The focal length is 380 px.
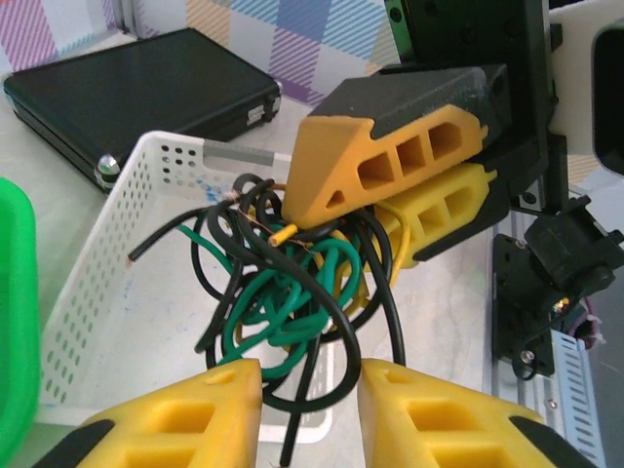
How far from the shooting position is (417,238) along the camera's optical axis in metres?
0.130

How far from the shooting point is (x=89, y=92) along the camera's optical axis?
1.527 feet

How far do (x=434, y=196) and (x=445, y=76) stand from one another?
0.118 ft

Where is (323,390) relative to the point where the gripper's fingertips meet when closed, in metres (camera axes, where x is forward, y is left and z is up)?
(0.200, -0.012, -0.084)

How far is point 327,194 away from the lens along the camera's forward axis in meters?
0.112

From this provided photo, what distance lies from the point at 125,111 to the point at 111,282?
215mm

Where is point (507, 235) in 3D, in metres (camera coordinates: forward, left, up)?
(0.556, -0.293, 0.000)

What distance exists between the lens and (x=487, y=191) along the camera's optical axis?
0.425 ft

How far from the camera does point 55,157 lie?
1.551 feet

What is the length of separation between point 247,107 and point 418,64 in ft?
1.400

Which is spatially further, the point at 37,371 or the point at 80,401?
the point at 80,401

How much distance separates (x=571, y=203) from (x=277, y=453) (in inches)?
14.82

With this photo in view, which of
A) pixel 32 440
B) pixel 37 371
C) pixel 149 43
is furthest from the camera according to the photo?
pixel 149 43

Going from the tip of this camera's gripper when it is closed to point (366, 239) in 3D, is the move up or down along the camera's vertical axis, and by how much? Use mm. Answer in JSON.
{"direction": "up", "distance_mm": 34}

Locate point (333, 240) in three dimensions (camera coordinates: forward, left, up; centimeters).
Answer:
(11.1, -0.8, -0.1)

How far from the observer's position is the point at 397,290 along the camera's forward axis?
462 millimetres

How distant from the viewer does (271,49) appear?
703 millimetres

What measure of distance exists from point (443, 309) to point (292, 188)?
15.29 inches

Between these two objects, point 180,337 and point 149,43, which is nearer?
point 180,337

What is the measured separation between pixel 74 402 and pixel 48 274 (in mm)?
138

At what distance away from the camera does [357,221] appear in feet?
0.388

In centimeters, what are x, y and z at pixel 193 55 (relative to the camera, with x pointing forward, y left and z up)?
(56.9, 16.9, 26.9)

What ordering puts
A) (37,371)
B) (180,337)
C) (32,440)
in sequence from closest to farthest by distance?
(37,371) → (32,440) → (180,337)

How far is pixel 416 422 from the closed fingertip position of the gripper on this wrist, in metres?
0.029

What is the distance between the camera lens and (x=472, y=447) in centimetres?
5.9

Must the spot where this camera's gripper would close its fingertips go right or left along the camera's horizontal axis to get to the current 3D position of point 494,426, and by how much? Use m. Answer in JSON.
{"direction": "right", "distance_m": 0.030}

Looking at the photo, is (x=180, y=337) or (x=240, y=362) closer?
(x=240, y=362)
